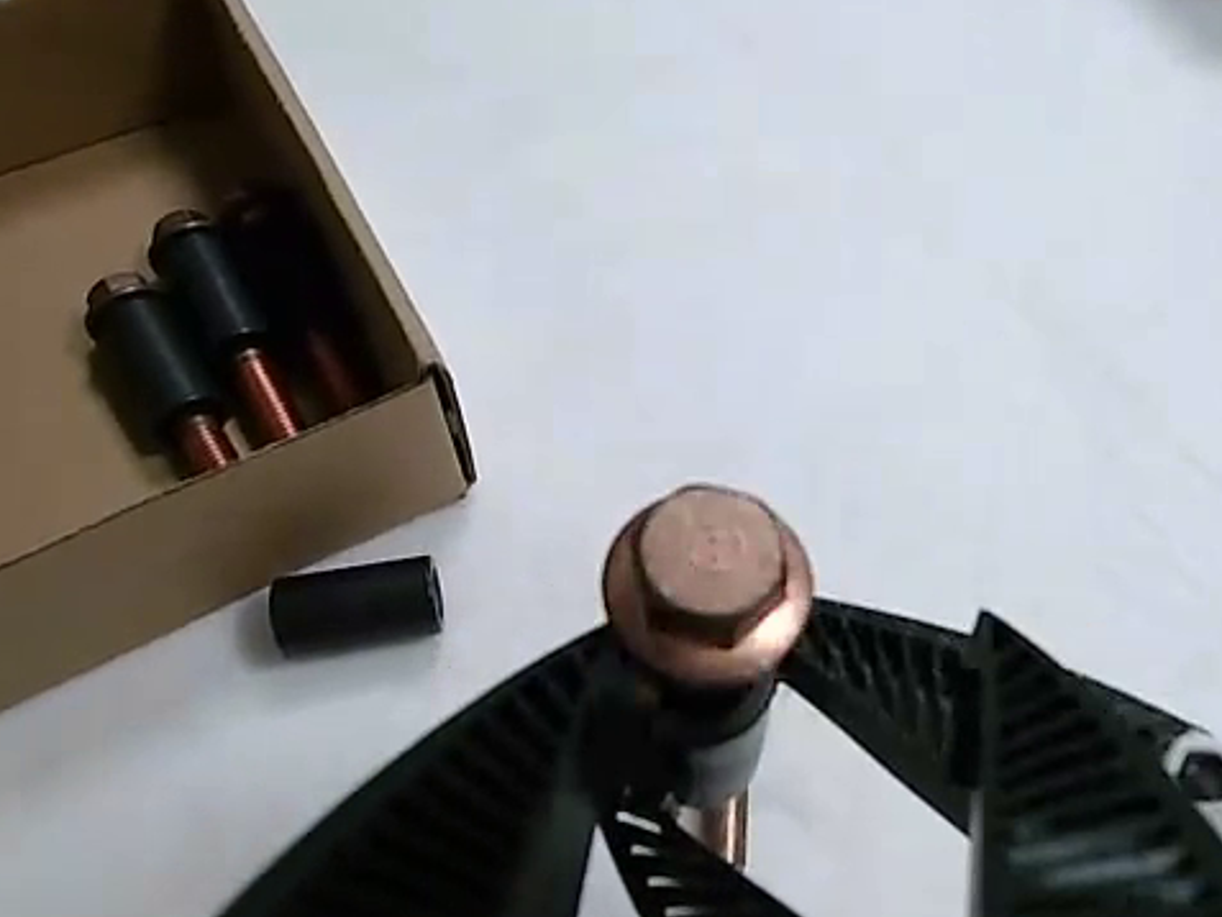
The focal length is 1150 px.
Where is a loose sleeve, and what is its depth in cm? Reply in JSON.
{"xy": [354, 608], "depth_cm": 26.1}
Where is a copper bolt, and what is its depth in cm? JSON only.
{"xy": [710, 569], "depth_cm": 11.3}
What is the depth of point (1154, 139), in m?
0.366
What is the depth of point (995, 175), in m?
0.355
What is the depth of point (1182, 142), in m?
0.366
